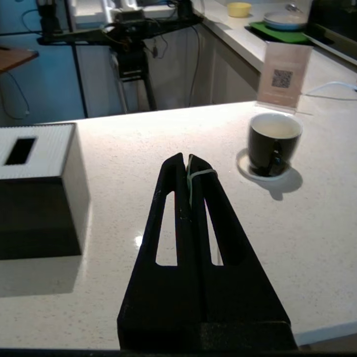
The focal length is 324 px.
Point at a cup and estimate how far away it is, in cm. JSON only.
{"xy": [274, 143], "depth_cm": 54.6}
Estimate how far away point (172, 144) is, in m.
0.705
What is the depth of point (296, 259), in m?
0.465
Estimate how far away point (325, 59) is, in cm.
105.6
